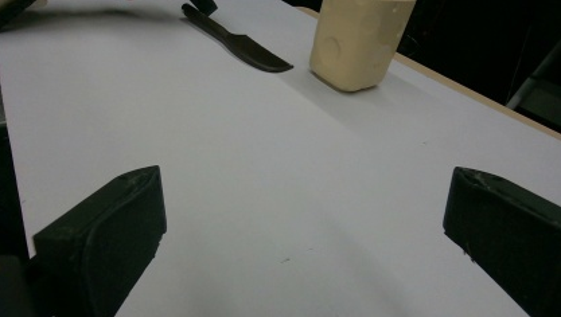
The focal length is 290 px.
**am i right that point <397, 179> is further from camera than point <397, 112>**
no

**Which object, point <42, 73> or point <401, 96>, has more distance to the camera?**
point <401, 96>

**Is point <257, 66> less than 50 cm away from where the picture was taken?**
yes

**Depth reading at point <178, 38>, in centimetres? Leave out the unit.**
40.8

**Estimate how far from the lens point <280, 294> is. I need it in centimetres. Leave out the unit.**
16.1

**how far point <397, 112> from point <397, 179>
I need it in centimetres. Leave out the unit.**
12.3

